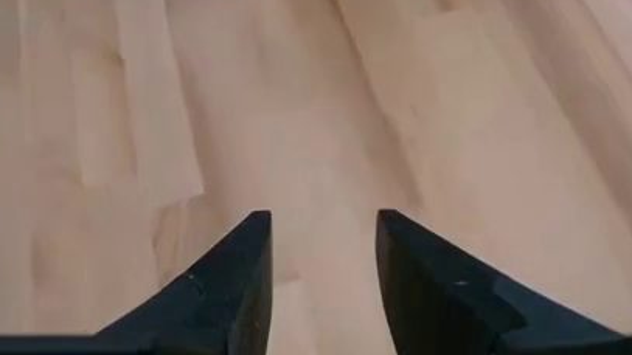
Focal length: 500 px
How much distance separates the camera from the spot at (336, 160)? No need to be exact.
36cm.
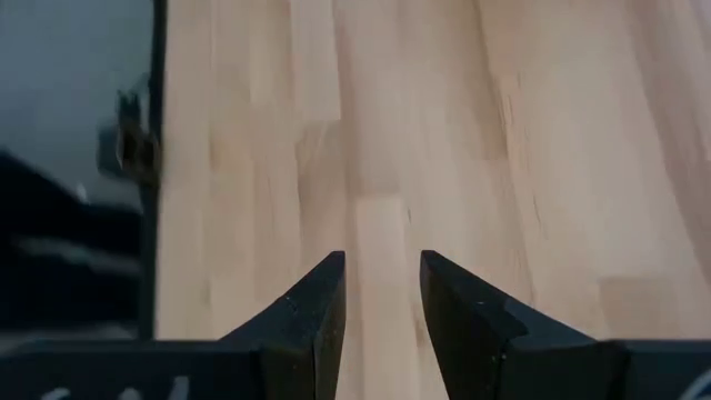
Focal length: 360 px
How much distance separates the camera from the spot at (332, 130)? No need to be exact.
34cm.
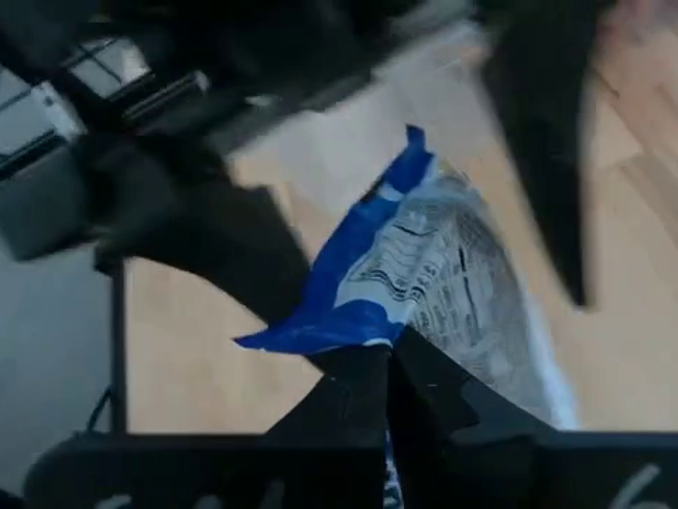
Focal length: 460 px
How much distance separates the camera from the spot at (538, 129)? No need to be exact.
11cm.
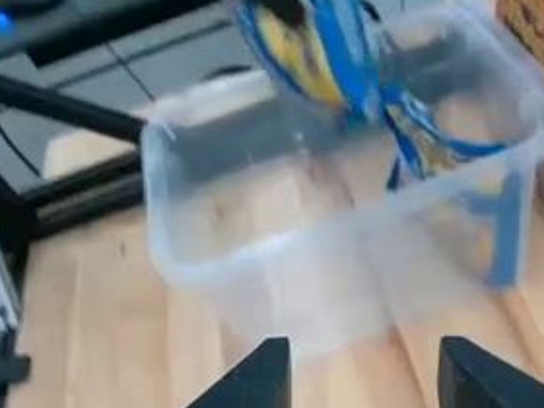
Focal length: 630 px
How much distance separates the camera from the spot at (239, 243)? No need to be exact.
58cm.
